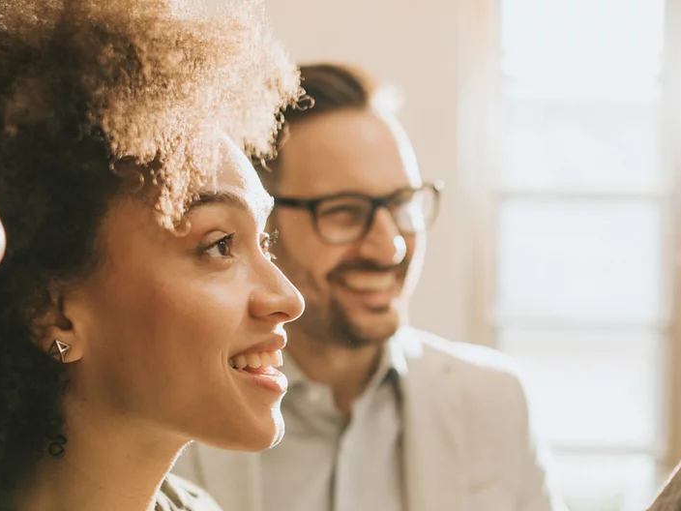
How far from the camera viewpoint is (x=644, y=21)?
1351 millimetres

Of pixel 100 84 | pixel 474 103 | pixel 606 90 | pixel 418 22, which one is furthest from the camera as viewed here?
pixel 606 90

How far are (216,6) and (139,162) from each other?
10cm

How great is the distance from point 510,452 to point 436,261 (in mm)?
235

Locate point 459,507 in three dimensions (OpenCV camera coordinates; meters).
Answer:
(0.10, 0.20, 0.90)

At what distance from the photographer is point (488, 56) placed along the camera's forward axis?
4.11ft

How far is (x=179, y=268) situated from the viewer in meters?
0.56

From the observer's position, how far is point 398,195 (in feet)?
2.69

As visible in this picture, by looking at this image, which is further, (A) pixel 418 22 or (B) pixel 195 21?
(A) pixel 418 22

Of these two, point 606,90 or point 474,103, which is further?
point 606,90

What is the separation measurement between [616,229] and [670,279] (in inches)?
7.5

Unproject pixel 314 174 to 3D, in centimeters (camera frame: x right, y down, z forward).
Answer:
(-2, -6, 79)

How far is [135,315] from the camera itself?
1.82ft

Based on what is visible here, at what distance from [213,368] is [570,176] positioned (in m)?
1.34

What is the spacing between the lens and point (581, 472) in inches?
65.0

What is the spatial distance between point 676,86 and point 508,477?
0.69m

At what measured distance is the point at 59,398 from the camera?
1.85 ft

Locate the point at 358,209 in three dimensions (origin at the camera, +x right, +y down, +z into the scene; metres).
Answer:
(0.01, -0.03, 0.80)

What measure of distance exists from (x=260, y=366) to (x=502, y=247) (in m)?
1.24

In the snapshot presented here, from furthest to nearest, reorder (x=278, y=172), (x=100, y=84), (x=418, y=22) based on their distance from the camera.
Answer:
(x=418, y=22) → (x=278, y=172) → (x=100, y=84)

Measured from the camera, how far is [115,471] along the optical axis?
1.90 feet

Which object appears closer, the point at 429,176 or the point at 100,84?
the point at 100,84

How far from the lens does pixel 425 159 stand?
1.13 metres
